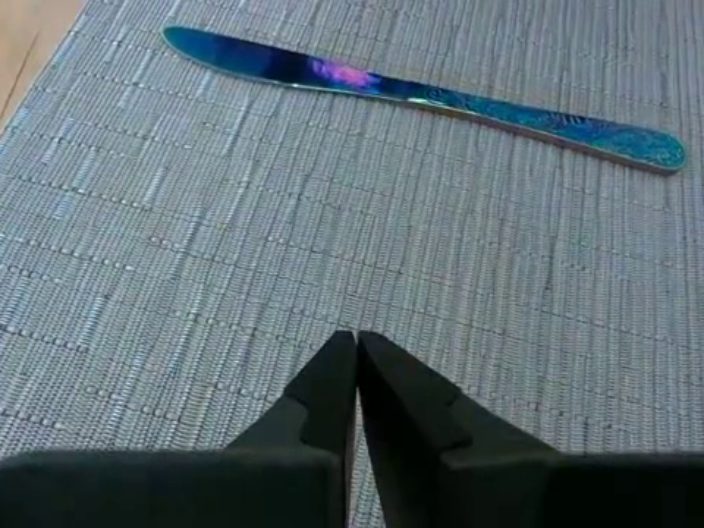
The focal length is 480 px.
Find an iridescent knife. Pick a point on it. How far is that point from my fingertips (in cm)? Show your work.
Where the fingertips would meet: pixel (357, 352), depth ≈ 11.0 cm
Iridescent knife: pixel (429, 90), depth ≈ 21.2 cm
Forward = object depth − fingertip depth = 21.2 − 11.0 = 10.2 cm
Right of the fingertips ≈ 4.2 cm
Down from the fingertips ≈ -9.9 cm
Distance = √(forward² + right² + down²) = √(10.2² + 4.2² + (-9.9)²) = 14.8 cm
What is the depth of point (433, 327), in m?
0.171
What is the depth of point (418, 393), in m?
0.073
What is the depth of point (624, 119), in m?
0.218
